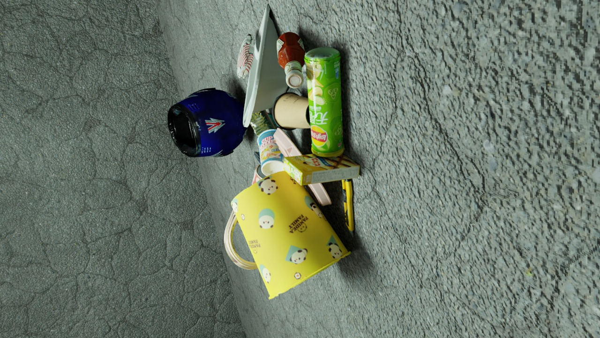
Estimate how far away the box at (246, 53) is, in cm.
117.4
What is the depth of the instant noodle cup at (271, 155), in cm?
119.2
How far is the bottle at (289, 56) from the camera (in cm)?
90.0
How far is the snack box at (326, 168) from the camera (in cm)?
90.8
